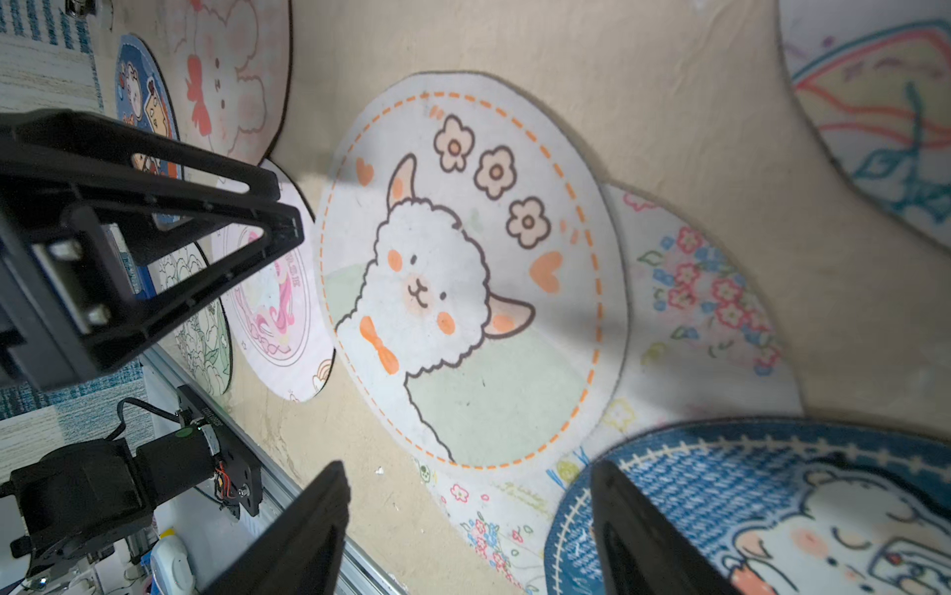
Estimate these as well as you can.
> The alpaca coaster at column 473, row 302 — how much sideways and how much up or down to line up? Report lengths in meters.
Right 0.001 m, up 0.017 m.
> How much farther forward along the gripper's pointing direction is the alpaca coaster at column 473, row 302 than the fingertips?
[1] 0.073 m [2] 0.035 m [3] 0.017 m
1
